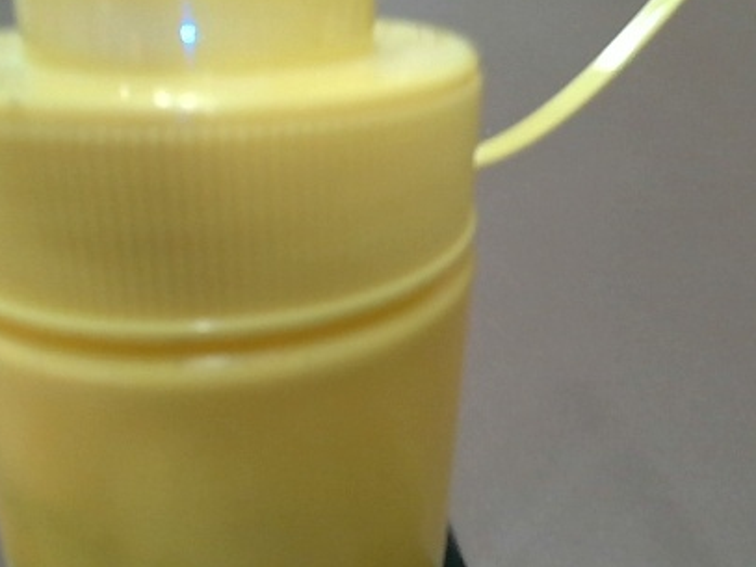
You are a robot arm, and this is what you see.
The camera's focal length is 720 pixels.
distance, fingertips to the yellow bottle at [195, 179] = 12.4 centimetres.
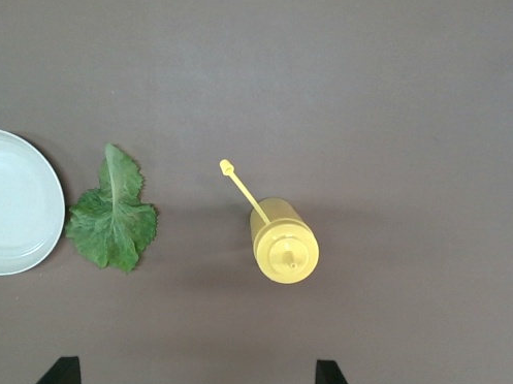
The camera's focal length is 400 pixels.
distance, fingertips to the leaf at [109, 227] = 40.6 centimetres.
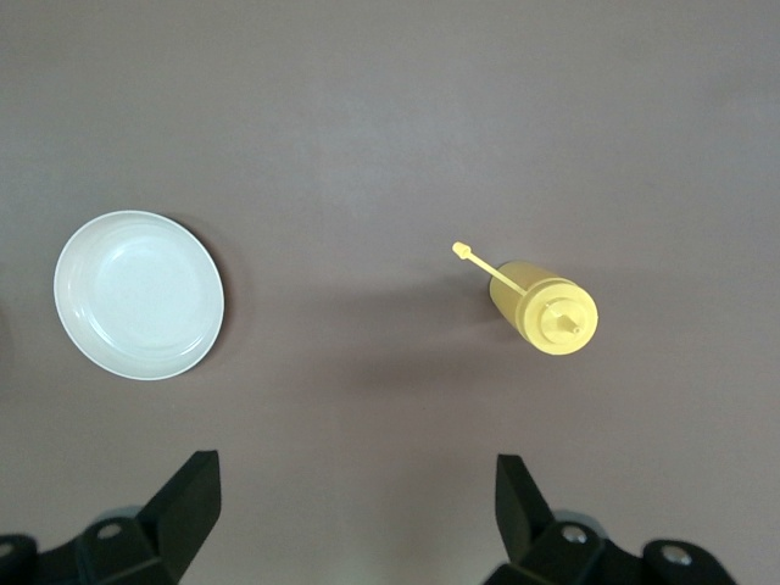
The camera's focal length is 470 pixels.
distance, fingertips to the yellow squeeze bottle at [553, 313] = 26.3 centimetres.
